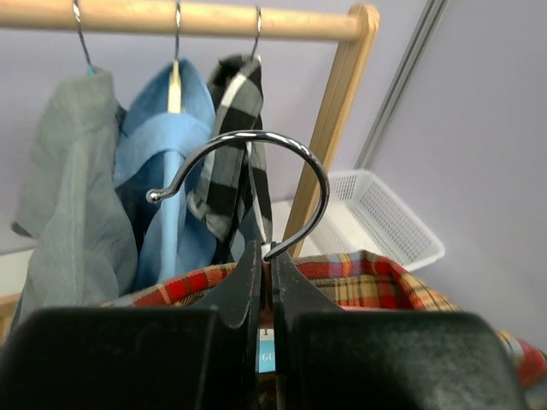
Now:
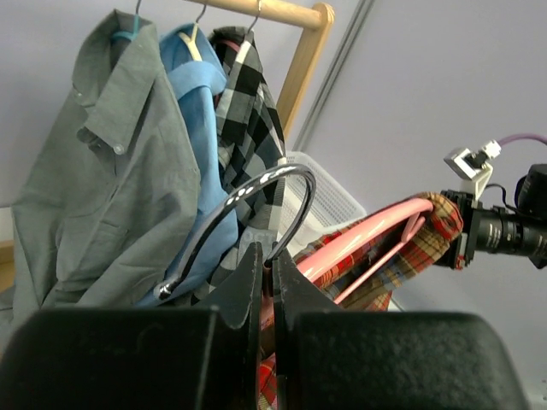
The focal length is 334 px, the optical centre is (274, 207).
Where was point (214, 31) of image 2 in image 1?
[220, 62]
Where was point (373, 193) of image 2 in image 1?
[453, 226]
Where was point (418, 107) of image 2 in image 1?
[519, 118]
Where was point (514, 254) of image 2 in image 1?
out of view
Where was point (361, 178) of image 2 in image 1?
[438, 205]
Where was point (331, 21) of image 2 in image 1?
[374, 29]
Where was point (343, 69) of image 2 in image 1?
[415, 71]
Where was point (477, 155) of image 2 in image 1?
out of view
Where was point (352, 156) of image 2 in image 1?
[427, 178]
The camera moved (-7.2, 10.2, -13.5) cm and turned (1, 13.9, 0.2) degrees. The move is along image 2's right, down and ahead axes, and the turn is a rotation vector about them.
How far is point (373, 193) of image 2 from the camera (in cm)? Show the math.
Match in image 1: (453, 226)
Lens distortion: small
With the camera's turn undone = (453, 226) rotated by (-1, -13.9, -0.2) degrees = (359, 229)
Parallax in y = 229 - 193 = 36 px
Pixels from centre = 229 - 207 = 22 px
Depth = (focal length · move down - pixels from centre · move ahead) / parallax = (334 · 10.2 - 22 · (-13.5)) / 36 = (3406.8 - (-297)) / 36 = 3703.8 / 36 = 102.9 cm
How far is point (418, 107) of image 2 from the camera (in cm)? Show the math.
Match in image 1: (519, 118)
Lens distortion: small
With the camera's turn undone = (519, 118) rotated by (-1, -13.9, -0.2) degrees = (410, 135)
Parallax in y = 135 - 107 = 28 px
Pixels from centre = 135 - 207 = -72 px
Depth = (focal length · move down - pixels from centre · move ahead) / parallax = (334 · 10.2 - (-72) · (-13.5)) / 28 = (3406.8 - 972) / 28 = 2434.8 / 28 = 87.0 cm
